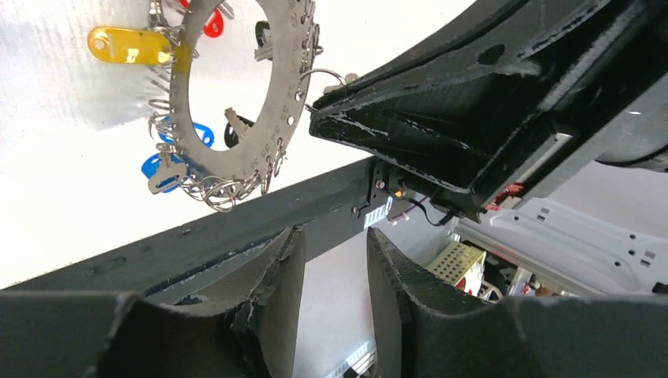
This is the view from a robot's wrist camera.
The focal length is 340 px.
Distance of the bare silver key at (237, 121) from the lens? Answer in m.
0.202
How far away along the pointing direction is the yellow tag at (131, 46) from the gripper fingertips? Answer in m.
0.135
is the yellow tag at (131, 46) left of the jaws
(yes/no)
Yes
